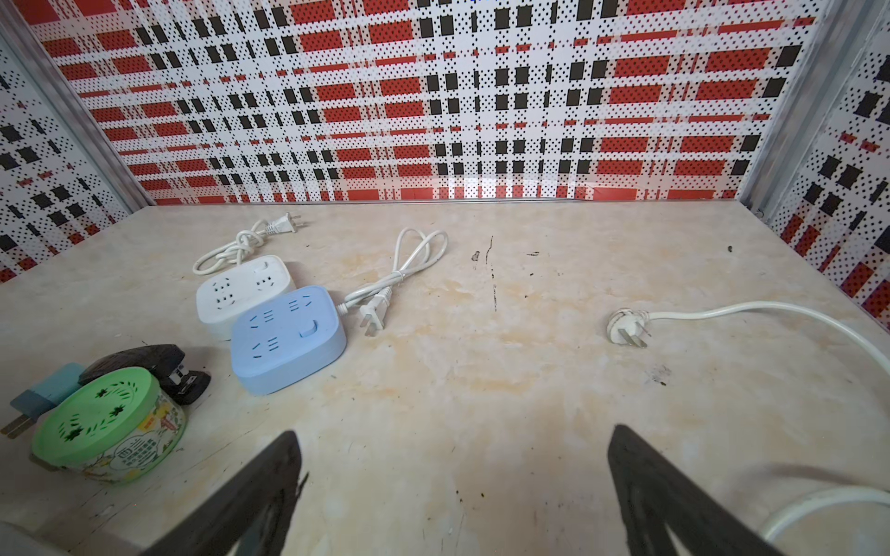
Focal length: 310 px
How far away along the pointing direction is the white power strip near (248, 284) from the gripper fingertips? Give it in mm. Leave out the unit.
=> 263
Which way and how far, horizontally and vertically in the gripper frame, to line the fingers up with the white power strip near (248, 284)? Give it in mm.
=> left by 235, down by 91
